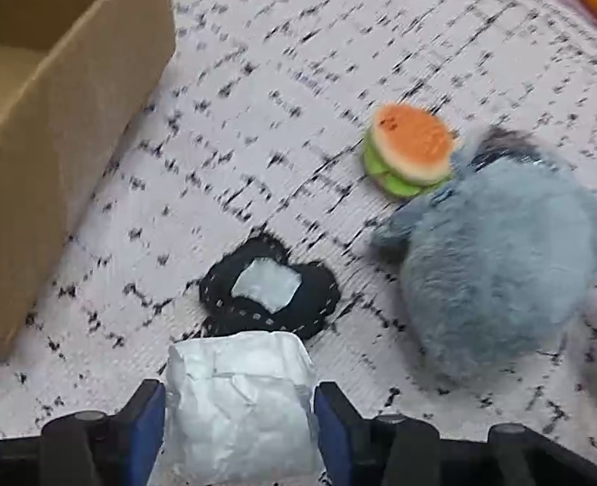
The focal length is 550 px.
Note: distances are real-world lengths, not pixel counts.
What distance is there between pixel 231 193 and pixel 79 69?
0.106 metres

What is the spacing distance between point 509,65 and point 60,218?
1.132ft

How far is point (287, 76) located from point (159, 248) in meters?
0.148

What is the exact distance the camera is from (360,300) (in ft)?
0.804

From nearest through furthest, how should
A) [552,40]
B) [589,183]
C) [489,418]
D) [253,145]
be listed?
[489,418] < [253,145] < [589,183] < [552,40]

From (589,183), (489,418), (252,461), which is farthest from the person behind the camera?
(589,183)

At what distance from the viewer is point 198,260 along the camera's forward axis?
24.9 cm

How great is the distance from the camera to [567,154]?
344 millimetres

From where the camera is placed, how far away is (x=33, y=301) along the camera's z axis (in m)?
0.204

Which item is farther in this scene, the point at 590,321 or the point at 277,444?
the point at 590,321

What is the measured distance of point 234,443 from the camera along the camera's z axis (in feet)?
0.428

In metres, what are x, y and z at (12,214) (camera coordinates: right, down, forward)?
(-0.100, -0.011, 0.171)

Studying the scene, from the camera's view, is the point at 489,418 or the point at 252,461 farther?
the point at 489,418

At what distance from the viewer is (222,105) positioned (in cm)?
30.9

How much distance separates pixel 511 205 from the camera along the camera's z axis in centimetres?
19.2

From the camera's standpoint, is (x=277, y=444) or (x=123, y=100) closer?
(x=277, y=444)

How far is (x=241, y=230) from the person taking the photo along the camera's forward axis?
0.862ft

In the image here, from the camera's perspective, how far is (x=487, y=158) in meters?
0.296

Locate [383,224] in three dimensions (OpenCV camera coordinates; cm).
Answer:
(4.0, -0.9, 25.1)

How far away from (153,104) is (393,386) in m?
0.201

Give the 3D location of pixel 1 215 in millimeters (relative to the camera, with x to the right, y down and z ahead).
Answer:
(-100, -10, 165)

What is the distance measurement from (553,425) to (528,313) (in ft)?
0.280

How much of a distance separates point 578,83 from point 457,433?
327 mm
